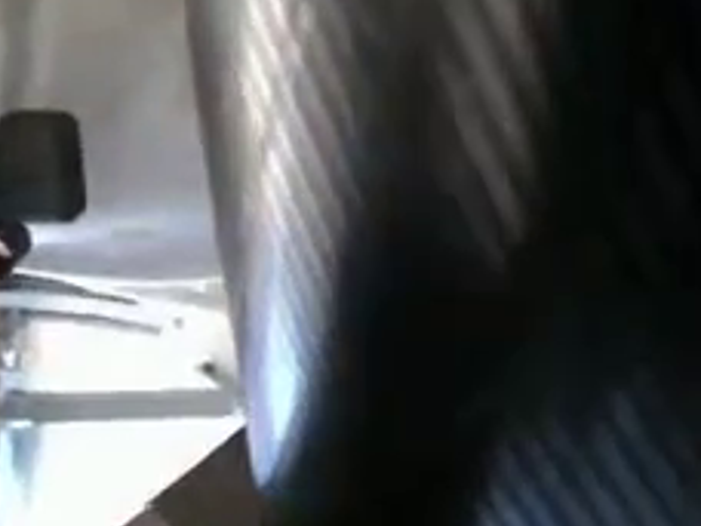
Find the real distance, not the image one, between the knurled barrel at [564, 229] and the point at [207, 472]. Tell me briefly. About 0.045 metres, straight-line.
Find the real distance, not the image one, between the point at [554, 478] and the point at [438, 244]. Tell me briefly. About 0.015 metres, straight-line.
Find the real distance, not the image one, between the point at [551, 84] and the point at [219, 87]. Tell me briefly. About 0.019 metres, straight-line.
Find the real distance, not the image one, between the point at [582, 235] and the point at [622, 416]. Tell me briefly. About 0.011 metres, straight-line.
i need the depth for the knurled barrel at [564, 229]
Tell me briefly. Roughly 0.047 metres.
The point at [554, 478] or the point at [207, 472], which one's closer? Answer in a sentence. The point at [554, 478] sits closer.
